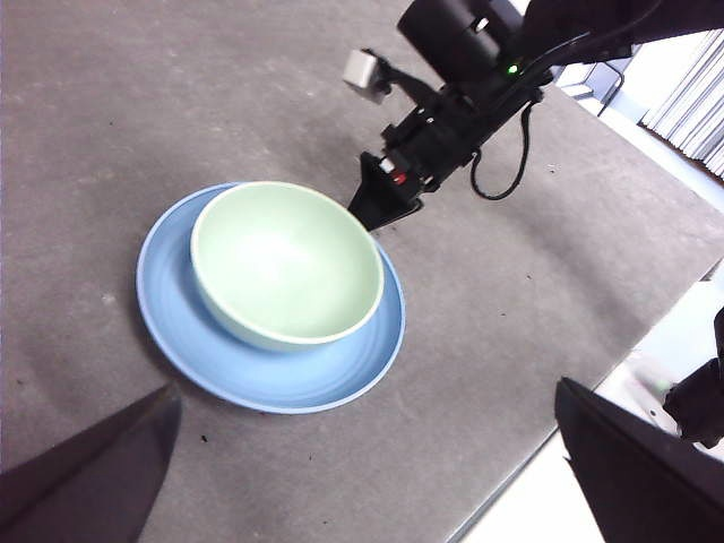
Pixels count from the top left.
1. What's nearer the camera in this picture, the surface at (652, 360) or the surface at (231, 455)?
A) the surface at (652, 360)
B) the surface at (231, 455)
B) the surface at (231, 455)
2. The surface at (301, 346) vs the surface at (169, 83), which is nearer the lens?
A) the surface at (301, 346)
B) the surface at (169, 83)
A) the surface at (301, 346)
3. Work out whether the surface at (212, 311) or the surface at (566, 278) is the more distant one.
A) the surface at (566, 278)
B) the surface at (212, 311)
A) the surface at (566, 278)
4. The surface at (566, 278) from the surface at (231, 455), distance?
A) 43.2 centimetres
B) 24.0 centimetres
A) 43.2 centimetres
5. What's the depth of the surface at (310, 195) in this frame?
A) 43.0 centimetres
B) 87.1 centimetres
A) 43.0 centimetres
